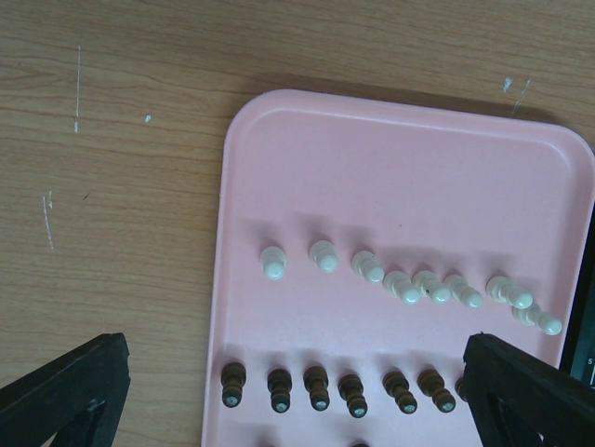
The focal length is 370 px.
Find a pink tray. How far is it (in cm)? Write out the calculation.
Pixel: (400, 168)
Edges: (215, 266), (573, 294)
Size in the image = √((573 − 215)² + (294 − 266)²) = 359 px
Physical size ≈ 22.0 cm
Distance from the camera = focal length × physical size ÷ size in the image = 370 × 22.0 ÷ 359 = 22.7 cm
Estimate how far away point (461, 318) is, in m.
0.233
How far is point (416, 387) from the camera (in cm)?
23.7
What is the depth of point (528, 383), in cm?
6.8
